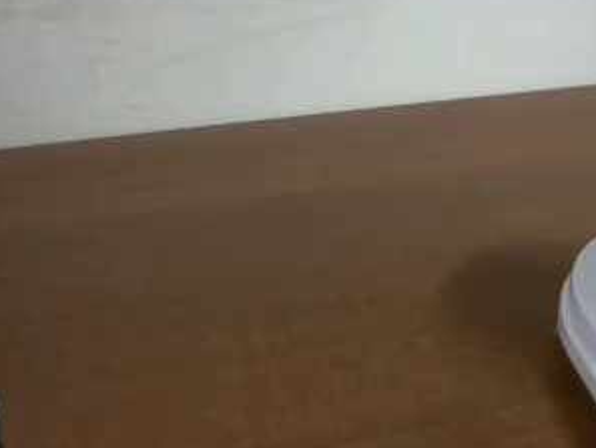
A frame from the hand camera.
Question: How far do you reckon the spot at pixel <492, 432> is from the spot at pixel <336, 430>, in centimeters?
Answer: Roughly 7.2 centimeters.

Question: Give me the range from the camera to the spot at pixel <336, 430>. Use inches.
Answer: Depth: 12.1 inches.

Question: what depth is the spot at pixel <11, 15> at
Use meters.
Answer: It's 0.554 meters away.

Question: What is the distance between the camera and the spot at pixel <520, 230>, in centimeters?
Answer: 44.0 centimeters from the camera.

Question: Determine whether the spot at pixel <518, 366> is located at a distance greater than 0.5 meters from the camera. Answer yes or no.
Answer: No.

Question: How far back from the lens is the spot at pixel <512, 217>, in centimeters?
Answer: Approximately 45.2 centimeters.

